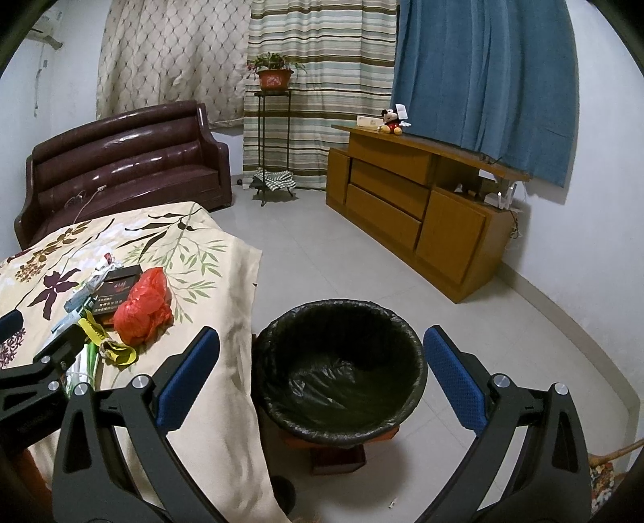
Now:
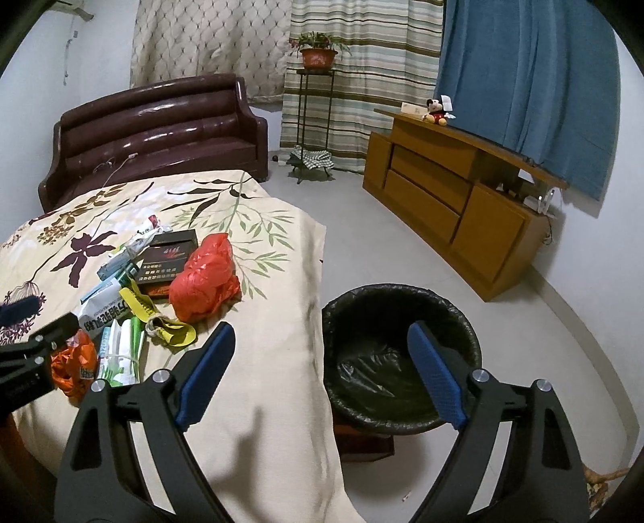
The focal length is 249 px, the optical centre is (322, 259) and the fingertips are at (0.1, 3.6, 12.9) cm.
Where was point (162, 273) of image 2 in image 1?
[111, 305]
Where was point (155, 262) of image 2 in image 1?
[107, 295]
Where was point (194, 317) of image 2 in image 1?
[134, 340]
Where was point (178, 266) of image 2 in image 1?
[123, 298]
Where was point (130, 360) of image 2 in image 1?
[86, 376]
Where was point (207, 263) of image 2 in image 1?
[141, 295]
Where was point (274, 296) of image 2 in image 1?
[199, 320]
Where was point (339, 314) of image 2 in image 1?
[281, 332]
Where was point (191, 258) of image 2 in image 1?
[132, 291]
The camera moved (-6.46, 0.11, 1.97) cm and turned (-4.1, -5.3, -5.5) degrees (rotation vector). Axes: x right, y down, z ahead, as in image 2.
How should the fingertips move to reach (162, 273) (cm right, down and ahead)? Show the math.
Match in image 1: (111, 305)
Lens distortion: too large to triangulate
Depth ≈ 20.2 cm
Right of the camera ≈ -15.2 cm
Down from the camera ≈ 1.3 cm
Offset = (right, down, depth) − fingertips = (-15.2, 1.3, 20.2) − (0.1, 3.6, 12.9) = (-15.3, -2.3, 7.3) cm
Would the fingertips close on that exact spot? no
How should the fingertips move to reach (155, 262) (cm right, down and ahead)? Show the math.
Match in image 1: (107, 295)
Lens distortion: too large to triangulate
Depth ≈ 21.3 cm
Right of the camera ≈ -17.1 cm
Down from the camera ≈ 0.2 cm
Offset = (right, down, depth) − fingertips = (-17.1, 0.2, 21.3) − (0.1, 3.6, 12.9) = (-17.2, -3.4, 8.4) cm
Would the fingertips close on that exact spot? no
